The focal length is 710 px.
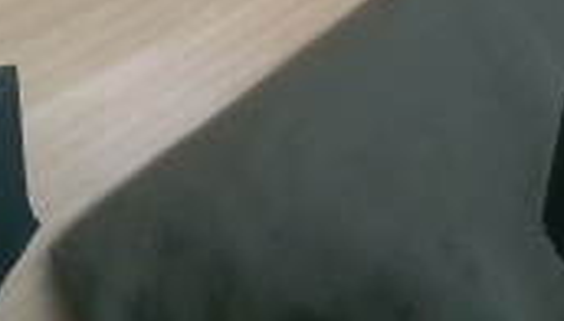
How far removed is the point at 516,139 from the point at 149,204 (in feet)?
0.347

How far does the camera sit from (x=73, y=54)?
0.633 ft

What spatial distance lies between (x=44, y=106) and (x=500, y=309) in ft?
0.402

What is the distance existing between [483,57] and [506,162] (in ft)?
0.121

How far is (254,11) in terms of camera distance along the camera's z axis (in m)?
0.223

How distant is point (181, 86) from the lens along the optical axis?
0.200 meters

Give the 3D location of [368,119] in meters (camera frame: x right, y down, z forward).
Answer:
(0.023, -0.011, 0.195)

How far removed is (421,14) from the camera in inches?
8.76

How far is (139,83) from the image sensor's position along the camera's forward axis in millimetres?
195

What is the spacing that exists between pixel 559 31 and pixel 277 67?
0.313 feet

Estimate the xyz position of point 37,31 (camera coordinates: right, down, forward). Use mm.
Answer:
(-69, -36, 192)

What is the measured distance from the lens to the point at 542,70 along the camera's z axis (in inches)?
8.74

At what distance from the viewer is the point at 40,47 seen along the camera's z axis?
7.50 inches

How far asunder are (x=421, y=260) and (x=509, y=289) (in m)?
0.023

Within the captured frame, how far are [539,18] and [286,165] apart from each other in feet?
0.370

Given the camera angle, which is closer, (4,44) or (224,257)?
(224,257)

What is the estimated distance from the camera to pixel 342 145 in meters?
0.187

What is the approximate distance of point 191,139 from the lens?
187 millimetres

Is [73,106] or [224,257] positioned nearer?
[224,257]

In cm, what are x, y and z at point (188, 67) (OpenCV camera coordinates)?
(-2.7, -2.7, 20.4)
